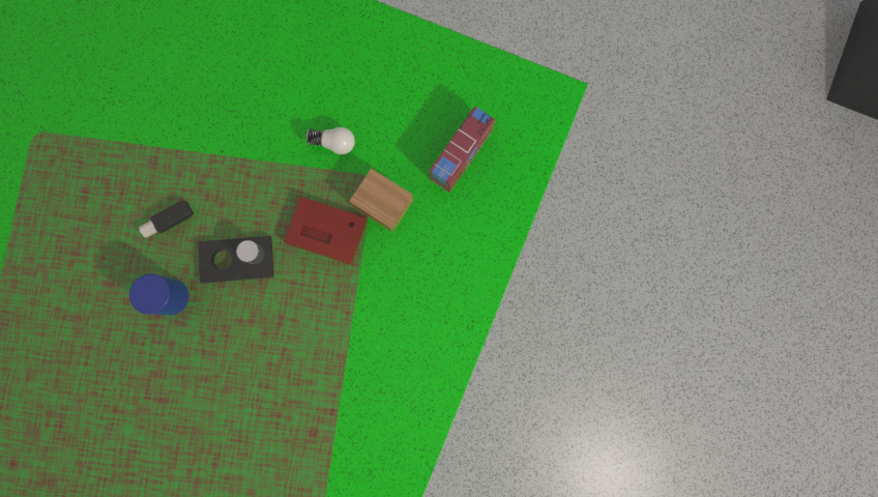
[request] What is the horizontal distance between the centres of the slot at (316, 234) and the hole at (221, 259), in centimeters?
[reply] 10.1
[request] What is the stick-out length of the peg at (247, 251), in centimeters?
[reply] 2.4
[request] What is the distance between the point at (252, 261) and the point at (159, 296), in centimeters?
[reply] 9.1
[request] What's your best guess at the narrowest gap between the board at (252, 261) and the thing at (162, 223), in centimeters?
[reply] 2.9
